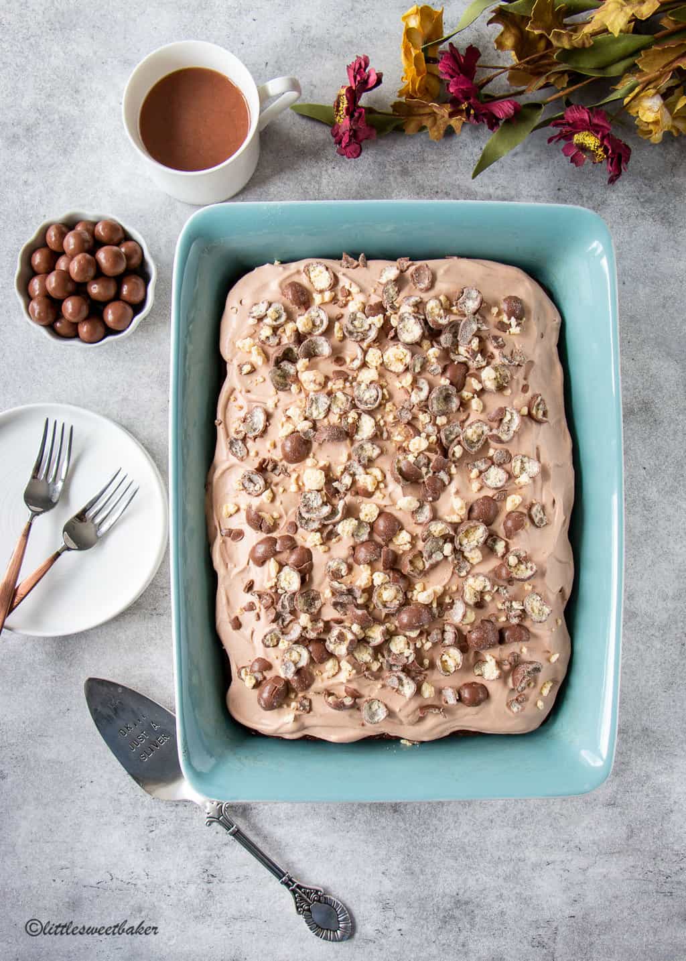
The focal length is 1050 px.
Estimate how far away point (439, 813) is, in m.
0.68
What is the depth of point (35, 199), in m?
0.69
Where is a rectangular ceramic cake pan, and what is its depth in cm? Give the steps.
Location: (592, 527)
Endpoints: (404, 201), (404, 797)
Size in the image = 797 - 201 = 596 px
Real size ~ 34.0 cm
Distance from the camera = focal length * real size / size in the image = 1050 * 34.0 / 596 = 59.9 cm
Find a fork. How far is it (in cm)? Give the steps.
Location: (84, 529)
Endpoints: (10, 608), (132, 480)
Size in the image = sqrt((132 - 10)**2 + (608 - 480)**2) = 177 px
Real size ~ 11.2 cm
Distance from the camera = focal length * real size / size in the image = 1050 * 11.2 / 177 = 66.4 cm
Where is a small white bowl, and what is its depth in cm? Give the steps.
Location: (30, 272)
Endpoints: (17, 265), (154, 289)
Size in the image = sqrt((154 - 17)**2 + (289 - 265)**2) = 139 px
Real size ~ 8.8 cm
Distance from the camera = focal length * real size / size in the image = 1050 * 8.8 / 139 = 66.5 cm
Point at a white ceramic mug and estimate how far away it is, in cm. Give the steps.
Location: (252, 96)
Endpoints: (185, 40), (226, 198)
Size in the image = sqrt((226 - 185)**2 + (198 - 40)**2) = 163 px
Real size ~ 9.9 cm
Distance from the camera = focal length * real size / size in the image = 1050 * 9.9 / 163 = 63.8 cm
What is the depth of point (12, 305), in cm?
68.8
